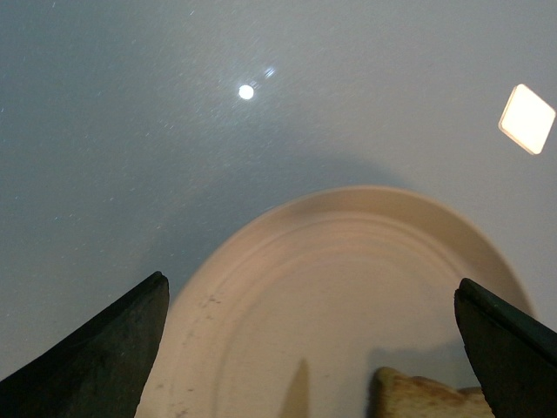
Seen from the wrist camera, the plate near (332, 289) is offset from the fingertips by 2 cm to the right.
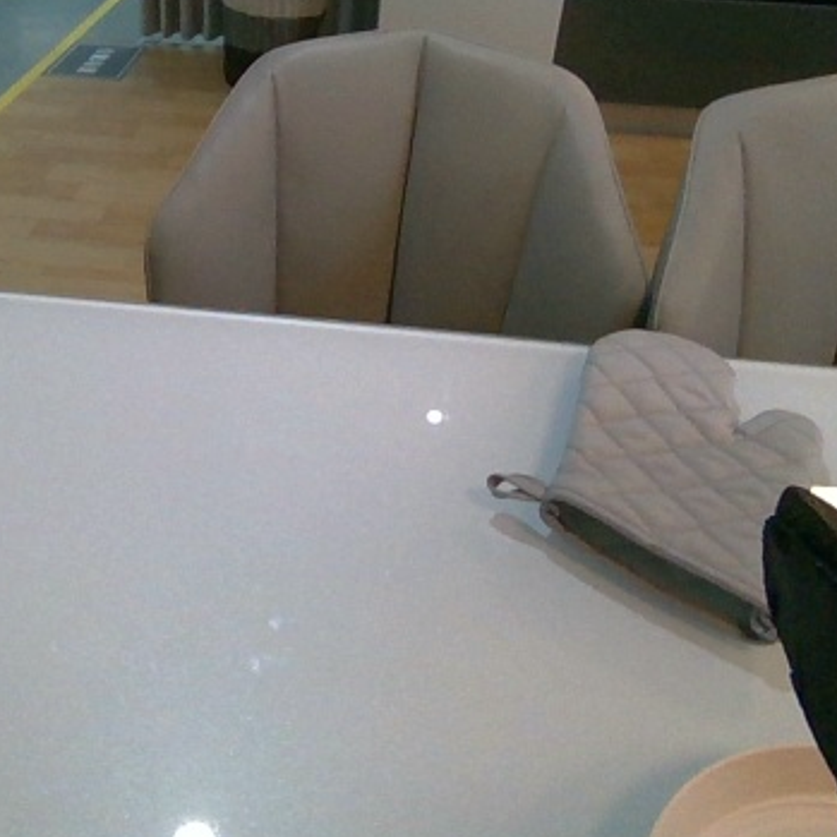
Seen from the wrist camera, the plate near (766, 809) is offset from the fingertips by 21 cm to the right.
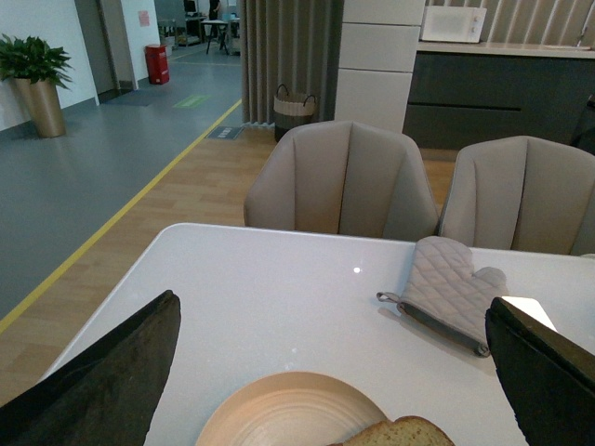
Seen from the wrist camera, the bread is offset from the fingertips by 11 cm to the right.
